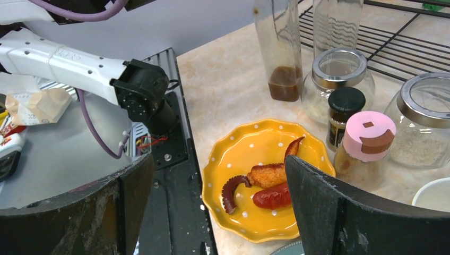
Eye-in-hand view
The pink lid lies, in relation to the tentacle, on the right side of it in the image.
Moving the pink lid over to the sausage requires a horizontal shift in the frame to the left.
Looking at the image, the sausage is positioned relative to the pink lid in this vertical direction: down.
